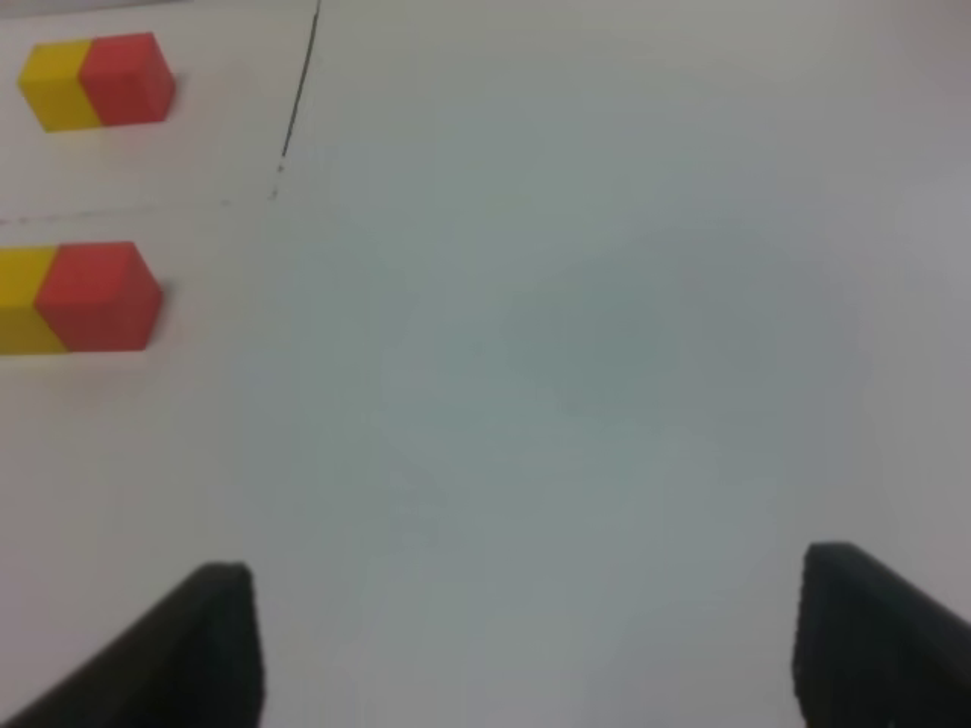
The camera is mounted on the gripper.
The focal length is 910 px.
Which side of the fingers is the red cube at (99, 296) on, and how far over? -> Estimate: 18.9 cm left.
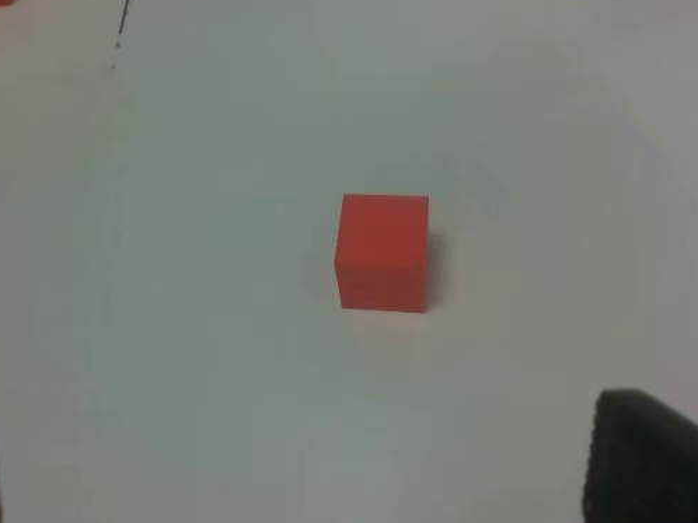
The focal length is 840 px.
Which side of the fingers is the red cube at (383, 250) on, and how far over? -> Estimate: 5.5 cm right.
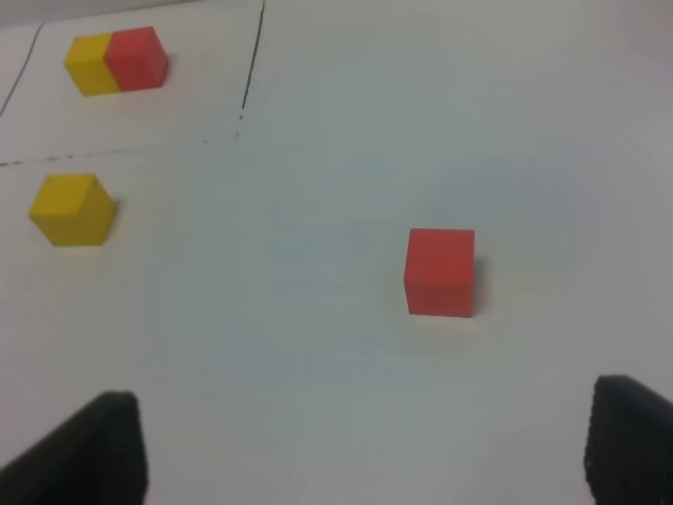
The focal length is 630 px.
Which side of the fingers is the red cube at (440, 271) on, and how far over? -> Estimate: 5.8 cm right.
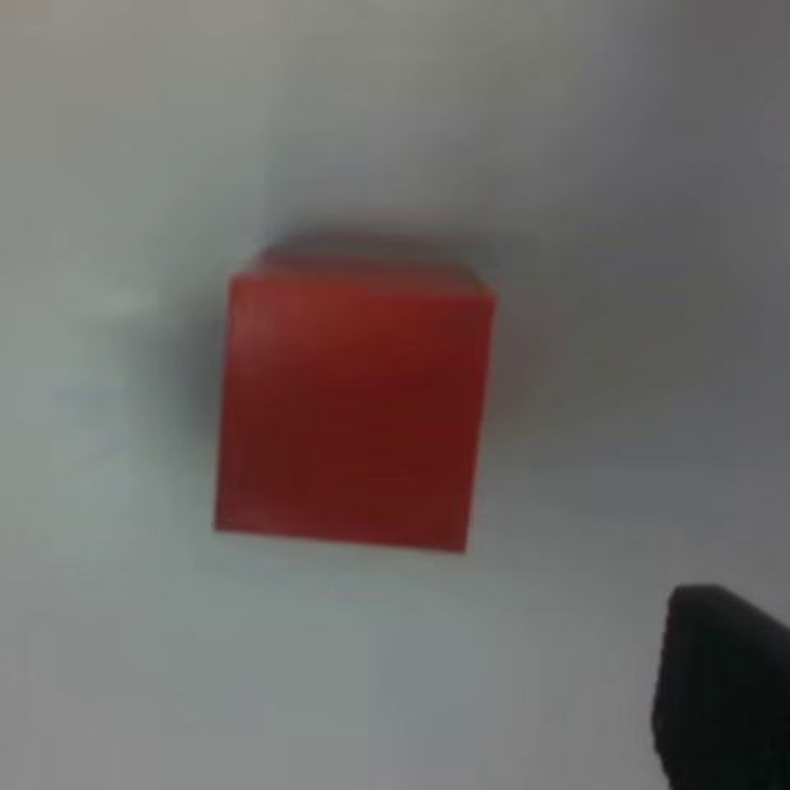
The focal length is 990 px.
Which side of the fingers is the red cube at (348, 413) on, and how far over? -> Estimate: 0.9 cm right.
